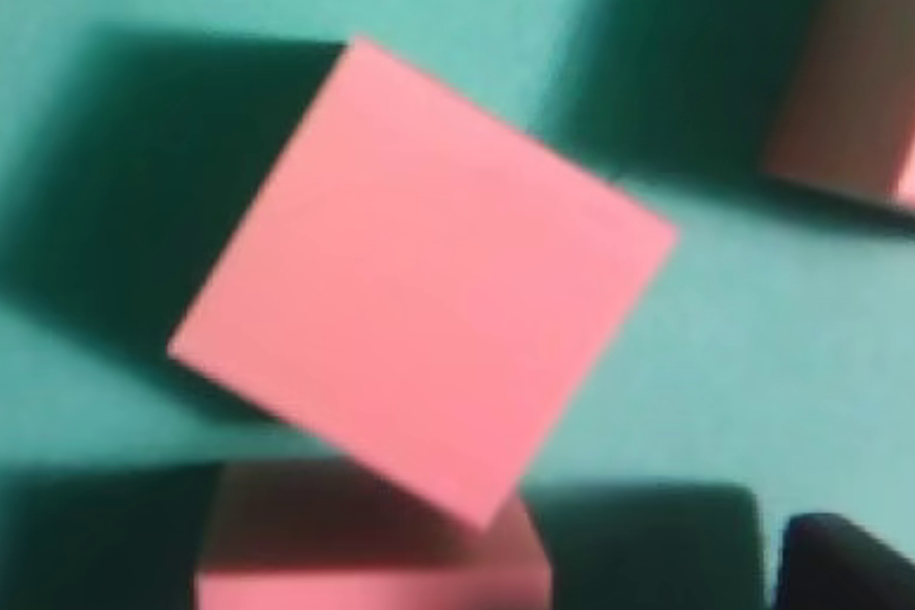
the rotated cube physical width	1.2 inches
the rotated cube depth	3.7 inches
